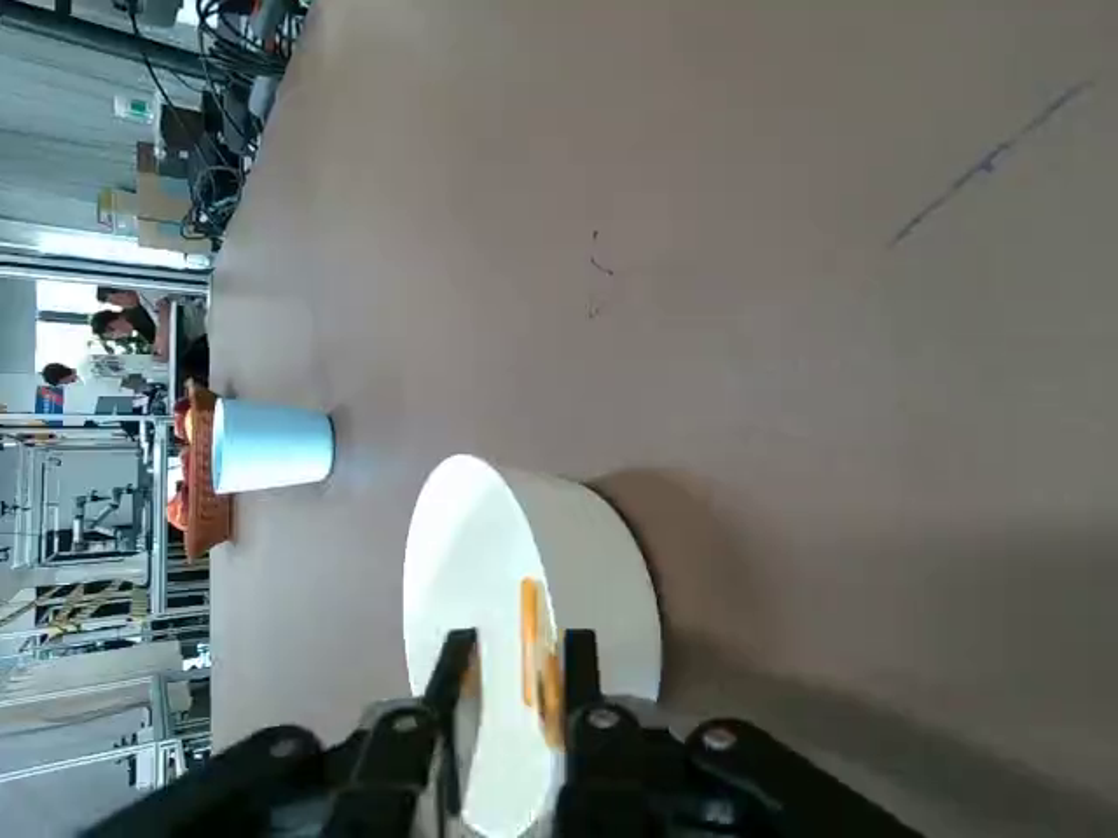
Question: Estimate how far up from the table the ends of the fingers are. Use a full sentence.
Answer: The fingertips are 2.5 inches off the table.

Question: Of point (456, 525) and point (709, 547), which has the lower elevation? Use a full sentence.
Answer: The one that's lower is point (709, 547).

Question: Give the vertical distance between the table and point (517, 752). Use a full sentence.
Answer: Relative to the table, the height of point (517, 752) is 1.3 inches.

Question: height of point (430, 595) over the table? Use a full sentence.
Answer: Measured up from the table, point (430, 595) is at 1.7 inches.

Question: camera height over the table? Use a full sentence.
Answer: The lens's height over the table is 5.5 inches.

